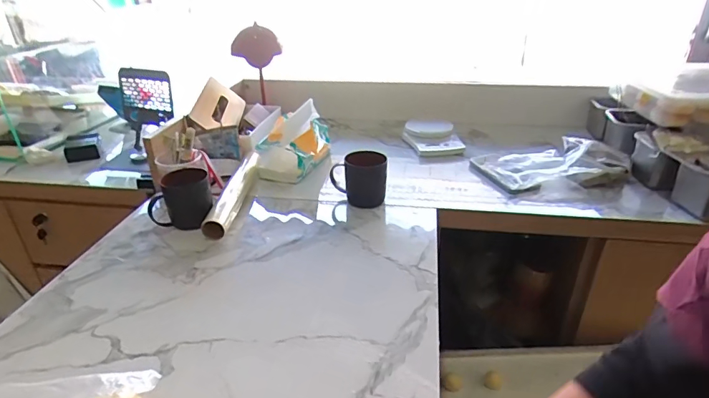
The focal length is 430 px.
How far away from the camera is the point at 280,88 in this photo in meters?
1.32

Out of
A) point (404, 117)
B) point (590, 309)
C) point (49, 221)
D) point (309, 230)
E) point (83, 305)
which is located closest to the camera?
point (83, 305)

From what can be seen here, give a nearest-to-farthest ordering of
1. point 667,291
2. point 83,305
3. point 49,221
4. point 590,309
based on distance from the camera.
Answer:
point 667,291 → point 83,305 → point 590,309 → point 49,221

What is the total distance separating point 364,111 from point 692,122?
2.624 feet

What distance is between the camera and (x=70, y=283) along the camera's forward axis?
2.203 ft

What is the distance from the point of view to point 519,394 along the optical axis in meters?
0.81

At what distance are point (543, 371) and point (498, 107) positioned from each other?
645mm

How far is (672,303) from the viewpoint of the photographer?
26.2cm

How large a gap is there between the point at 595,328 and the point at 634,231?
22.6cm

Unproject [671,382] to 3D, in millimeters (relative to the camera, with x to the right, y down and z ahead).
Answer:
(194, 113, 266)

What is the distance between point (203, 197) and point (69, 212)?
452 millimetres

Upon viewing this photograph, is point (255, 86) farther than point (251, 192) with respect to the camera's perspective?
Yes

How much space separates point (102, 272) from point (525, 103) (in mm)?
1016

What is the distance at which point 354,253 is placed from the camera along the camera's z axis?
72.3cm

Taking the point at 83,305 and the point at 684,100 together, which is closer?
the point at 83,305

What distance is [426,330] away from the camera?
57.3 cm

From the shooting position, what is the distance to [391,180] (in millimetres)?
1141

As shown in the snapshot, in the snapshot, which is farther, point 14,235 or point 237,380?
point 14,235

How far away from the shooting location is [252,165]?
3.243ft

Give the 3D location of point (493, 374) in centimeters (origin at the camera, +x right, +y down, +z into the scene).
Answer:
(27.2, 34.5, 85.2)

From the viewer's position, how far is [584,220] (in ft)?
2.59

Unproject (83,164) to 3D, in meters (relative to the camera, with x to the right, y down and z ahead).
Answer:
(-0.667, -0.085, 1.069)

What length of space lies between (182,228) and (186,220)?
0.053 feet
